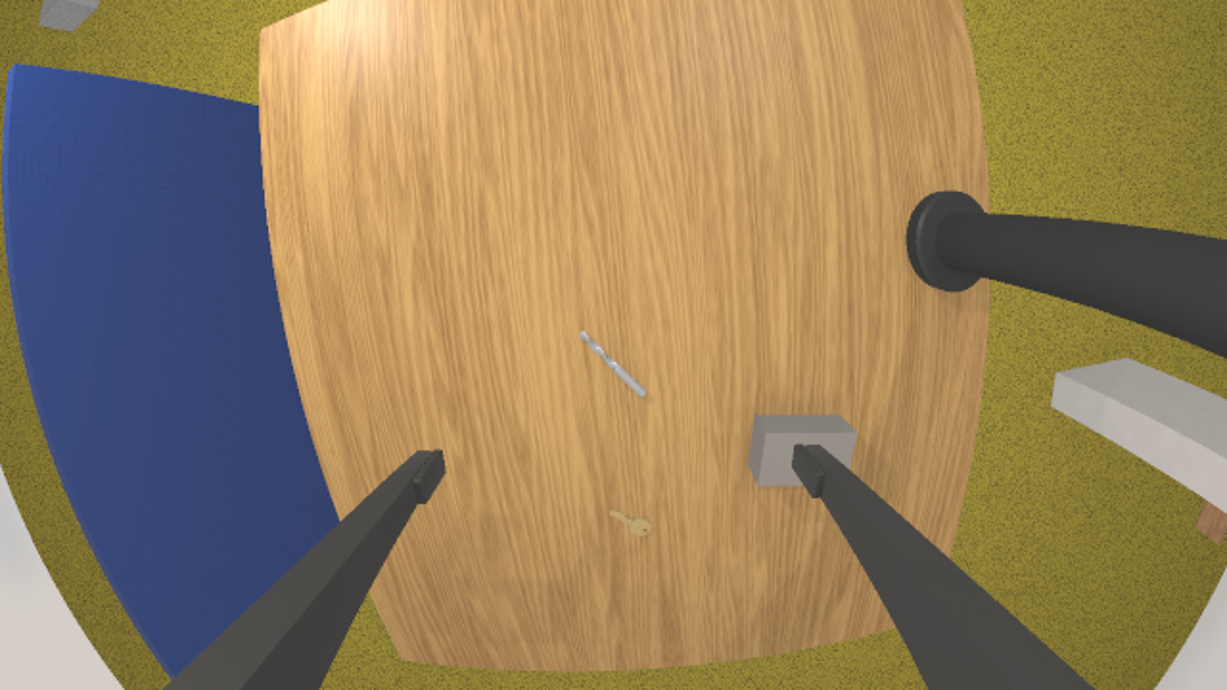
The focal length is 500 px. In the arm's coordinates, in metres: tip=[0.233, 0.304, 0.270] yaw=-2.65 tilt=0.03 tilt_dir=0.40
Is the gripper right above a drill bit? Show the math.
Drill bit: at (614, 367)
Going straight down, the gripper lands at: (627, 294)
Gap right in the image: about -0.011 m
Gap up in the image: about -0.059 m
Image right, in the arm's axes = (cos(yaw), sin(yaw)) = (cos(-2.65), sin(-2.65)) = (-0.882, -0.472)
Image up, in the arm's axes = (-sin(yaw), cos(yaw)) = (0.472, -0.882)
Move = gap right * image right + gap up * image up = -0.011 * (-0.882, -0.472) + (-0.059) * (0.472, -0.882) = (-0.018, 0.057) m
New position = tip + move = (0.233, 0.304) + (-0.018, 0.057) = (0.215, 0.361) m
Length of the move = sqrt((-0.018)^2 + 0.057^2) = 0.060 m
Lined up (within 0.02 m)? 0.060 >= 0.02, so no
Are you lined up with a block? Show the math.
Block: at (787, 432)
Going straight down, the gripper lands at: (627, 294)
Gap right in the image: about 0.129 m
Gap up in the image: about -0.106 m
Image right, in the arm's axes = (cos(yaw), sin(yaw)) = (cos(-2.65), sin(-2.65)) = (-0.882, -0.472)
Image up, in the arm's axes = (-sin(yaw), cos(yaw)) = (0.472, -0.882)
Move = gap right * image right + gap up * image up = 0.129 * (-0.882, -0.472) + (-0.106) * (0.472, -0.882) = (-0.164, 0.033) m
New position = tip + move = (0.233, 0.304) + (-0.164, 0.033) = (0.069, 0.337) m
Length of the move = sqrt((-0.164)^2 + 0.033^2) = 0.167 m
Lined up (within 0.02 m)? 0.167 >= 0.02, so no
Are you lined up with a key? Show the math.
Key: at (633, 524)
Going straight down, the gripper lands at: (627, 294)
Gap right in the image: about 0.004 m
Gap up in the image: about -0.214 m
Image right, in the arm's axes = (cos(yaw), sin(yaw)) = (cos(-2.65), sin(-2.65)) = (-0.882, -0.472)
Image up, in the arm's axes = (-sin(yaw), cos(yaw)) = (0.472, -0.882)
Move = gap right * image right + gap up * image up = 0.004 * (-0.882, -0.472) + (-0.214) * (0.472, -0.882) = (-0.105, 0.187) m
New position = tip + move = (0.233, 0.304) + (-0.105, 0.187) = (0.128, 0.491) m
Length of the move = sqrt((-0.105)^2 + 0.187^2) = 0.214 m
Lined up (within 0.02 m)? 0.214 >= 0.02, so no
